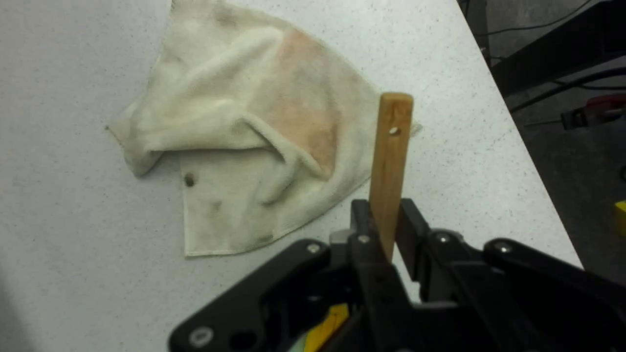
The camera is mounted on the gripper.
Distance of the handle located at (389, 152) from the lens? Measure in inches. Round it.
6
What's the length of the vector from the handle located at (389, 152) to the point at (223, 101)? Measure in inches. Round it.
10
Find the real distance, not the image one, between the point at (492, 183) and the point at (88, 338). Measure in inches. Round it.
19
